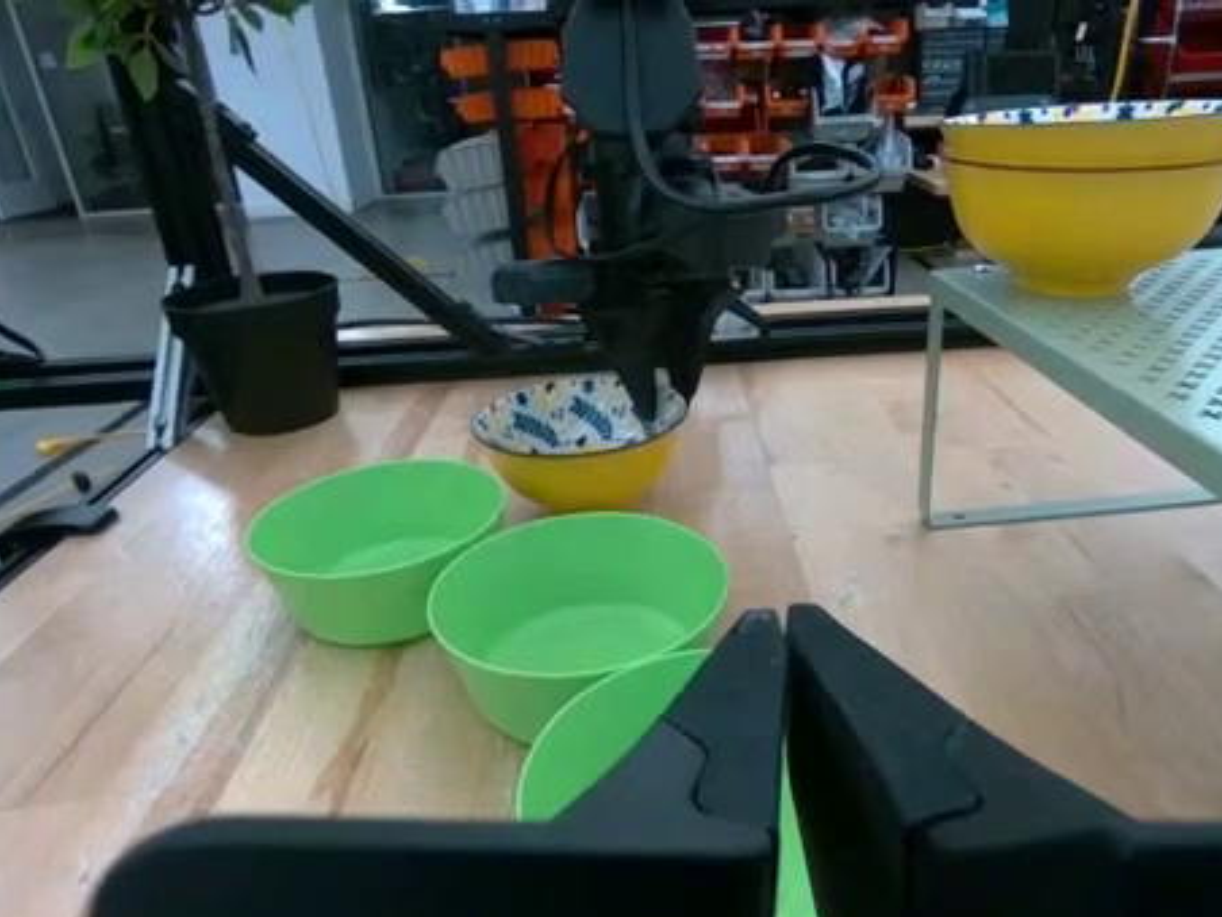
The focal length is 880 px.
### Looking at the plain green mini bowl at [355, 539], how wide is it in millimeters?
99

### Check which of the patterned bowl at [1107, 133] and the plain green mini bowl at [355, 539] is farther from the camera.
plain green mini bowl

